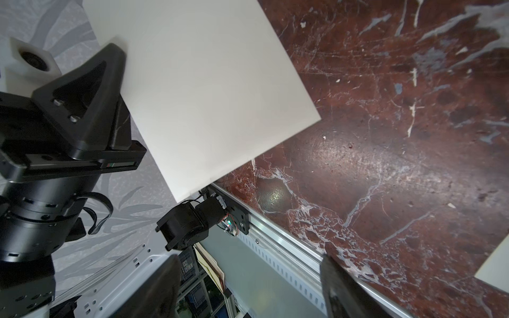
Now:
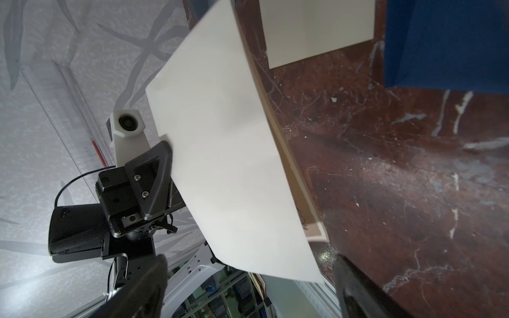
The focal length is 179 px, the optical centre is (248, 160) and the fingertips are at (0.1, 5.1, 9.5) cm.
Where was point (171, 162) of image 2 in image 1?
[123, 71]
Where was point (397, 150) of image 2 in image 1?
[363, 62]
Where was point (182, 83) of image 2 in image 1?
out of view
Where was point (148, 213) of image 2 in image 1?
[81, 139]
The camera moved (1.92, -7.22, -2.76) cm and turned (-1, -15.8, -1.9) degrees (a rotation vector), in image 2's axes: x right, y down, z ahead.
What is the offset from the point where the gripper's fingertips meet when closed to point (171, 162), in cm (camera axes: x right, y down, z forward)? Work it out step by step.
In image 1: (123, 71)
Lens distortion: small
With the camera's turn undone = (123, 71) rotated by (1, 15.8, 1.9) degrees = (188, 76)
Parallax in y = 76 - 162 = -86 px
Pixels from centre = 76 - 160 = -84 px
Depth = (focal length * move down - pixels from centre * move ahead) / parallax = (179 * (-7.22) - (-84) * (-2.76)) / (-86) = (-1292.38 - 231.84) / (-86) = -1524.22 / (-86) = 17.7 cm
Right of the camera = (x - centre x) * depth / focal length = (171 - 248) * 17.7 / 179 = -7.6 cm
Down from the camera = (y - centre y) * depth / focal length = (162 - 160) * 17.7 / 179 = 0.2 cm
Offset = (right, down, depth) - fingertips = (-7.6, 0.2, 17.7) - (0.1, 5.1, 9.5) = (-7.7, -4.9, 8.2) cm
Is that point where the fingertips would close? no
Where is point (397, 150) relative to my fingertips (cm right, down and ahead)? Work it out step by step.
In image 1: (363, 62)
Lens distortion: small
With the camera's turn undone = (363, 62) rotated by (1, 15.8, 1.9) degrees = (457, 36)
Parallax in y = 36 - 150 = -114 px
Pixels from centre = 36 - 160 = -124 px
Depth = (focal length * move down - pixels from centre * move ahead) / parallax = (179 * (-7.22) - (-124) * (-2.76)) / (-114) = (-1292.38 - 342.24) / (-114) = -1634.62 / (-114) = 14.3 cm
Right of the camera = (x - centre x) * depth / focal length = (397 - 248) * 14.3 / 179 = 11.9 cm
Down from the camera = (y - centre y) * depth / focal length = (150 - 160) * 14.3 / 179 = -0.8 cm
Offset = (right, down, depth) - fingertips = (11.9, -0.8, 14.3) - (0.1, 5.1, 9.5) = (11.8, -5.9, 4.8) cm
Is that point where the fingertips would close? no
